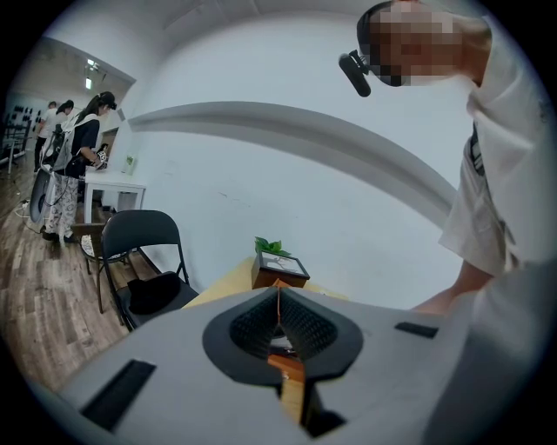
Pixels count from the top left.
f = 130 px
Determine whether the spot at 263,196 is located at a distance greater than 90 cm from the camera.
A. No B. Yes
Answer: A
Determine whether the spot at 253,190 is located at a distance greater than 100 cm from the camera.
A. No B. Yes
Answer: A
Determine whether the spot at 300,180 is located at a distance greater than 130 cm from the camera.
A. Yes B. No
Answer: B
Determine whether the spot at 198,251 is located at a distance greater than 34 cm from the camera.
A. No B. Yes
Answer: B
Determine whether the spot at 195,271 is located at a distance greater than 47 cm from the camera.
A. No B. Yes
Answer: B
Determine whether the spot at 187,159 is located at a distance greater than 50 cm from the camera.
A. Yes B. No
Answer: A
